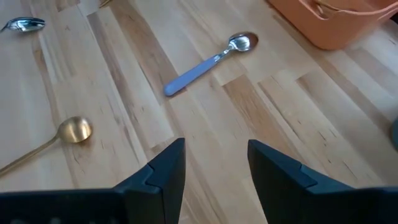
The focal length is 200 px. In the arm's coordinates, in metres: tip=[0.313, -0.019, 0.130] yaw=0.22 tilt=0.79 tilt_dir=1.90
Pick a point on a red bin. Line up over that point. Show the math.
Red bin: at (336, 22)
Spot straight below the gripper: (225, 175)
Gap right in the picture ~ 0.138 m
Gap up in the picture ~ 0.163 m
Picture right, in the arm's axes = (cos(yaw), sin(yaw)) = (cos(0.22), sin(0.22)) = (0.976, 0.218)
Picture up, in the arm's axes = (-sin(yaw), cos(yaw)) = (-0.218, 0.976)
Move = gap right * picture right + gap up * picture up = 0.138 * (0.976, 0.218) + 0.163 * (-0.218, 0.976) = (0.099, 0.189) m
Goal = tip + move = (0.313, -0.019) + (0.099, 0.189) = (0.412, 0.170) m
Distance to move = sqrt(0.099**2 + 0.189**2) = 0.213 m
Lined up to begin with (within 0.02 m)? 0.213 >= 0.02, so no
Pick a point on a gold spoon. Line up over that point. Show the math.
Gold spoon: at (73, 131)
Spot straight below the gripper: (225, 175)
Gap right in the picture ~ -0.200 m
Gap up in the picture ~ 0.057 m
Picture right, in the arm's axes = (cos(yaw), sin(yaw)) = (cos(0.22), sin(0.22)) = (0.976, 0.218)
Picture up, in the arm's axes = (-sin(yaw), cos(yaw)) = (-0.218, 0.976)
Move = gap right * picture right + gap up * picture up = -0.200 * (0.976, 0.218) + 0.057 * (-0.218, 0.976) = (-0.208, 0.012) m
Goal = tip + move = (0.313, -0.019) + (-0.208, 0.012) = (0.105, -0.007) m
Distance to move = sqrt((-0.208)**2 + 0.012**2) = 0.208 m
Lined up to begin with (within 0.02 m)? 0.208 >= 0.02, so no
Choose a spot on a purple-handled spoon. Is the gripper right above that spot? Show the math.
Purple-handled spoon: at (205, 65)
Spot straight below the gripper: (225, 175)
Gap right in the picture ~ -0.022 m
Gap up in the picture ~ 0.150 m
Picture right, in the arm's axes = (cos(yaw), sin(yaw)) = (cos(0.22), sin(0.22)) = (0.976, 0.218)
Picture up, in the arm's axes = (-sin(yaw), cos(yaw)) = (-0.218, 0.976)
Move = gap right * picture right + gap up * picture up = -0.022 * (0.976, 0.218) + 0.150 * (-0.218, 0.976) = (-0.054, 0.142) m
Goal = tip + move = (0.313, -0.019) + (-0.054, 0.142) = (0.259, 0.123) m
Distance to move = sqrt((-0.054)**2 + 0.142**2) = 0.152 m
Lined up (within 0.02 m)? 0.152 >= 0.02, so no
